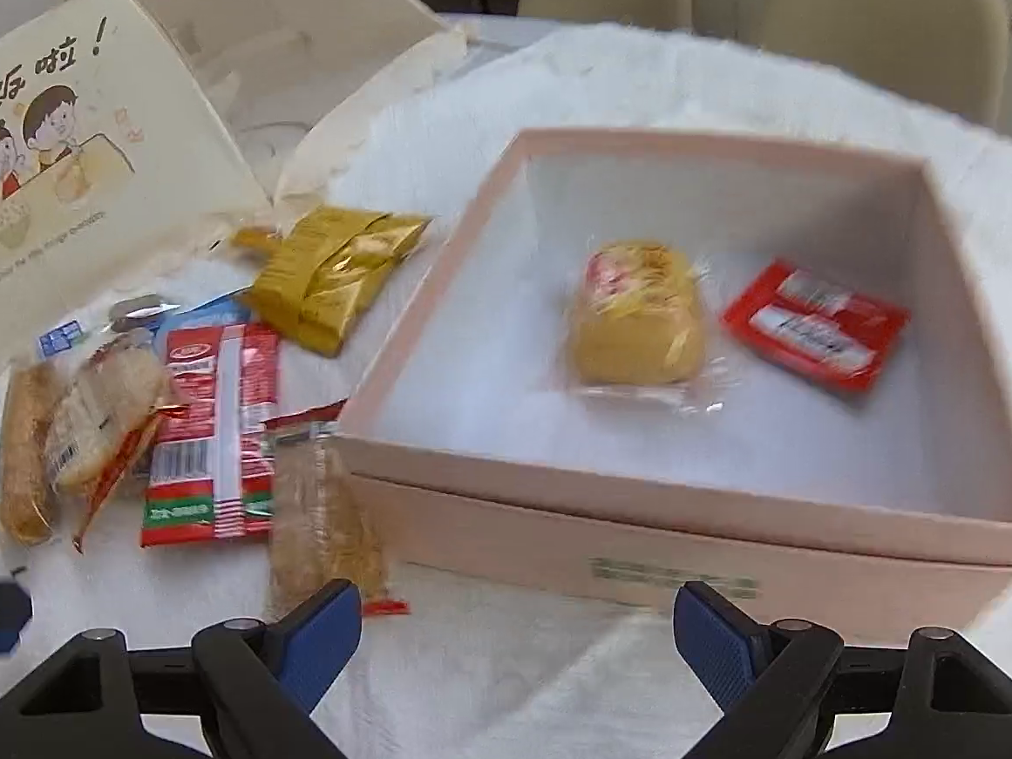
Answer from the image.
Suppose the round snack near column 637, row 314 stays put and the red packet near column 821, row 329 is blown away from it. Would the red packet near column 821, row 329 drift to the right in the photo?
yes
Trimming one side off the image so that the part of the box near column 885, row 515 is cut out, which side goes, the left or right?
right
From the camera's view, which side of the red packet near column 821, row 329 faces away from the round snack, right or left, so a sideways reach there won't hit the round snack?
right
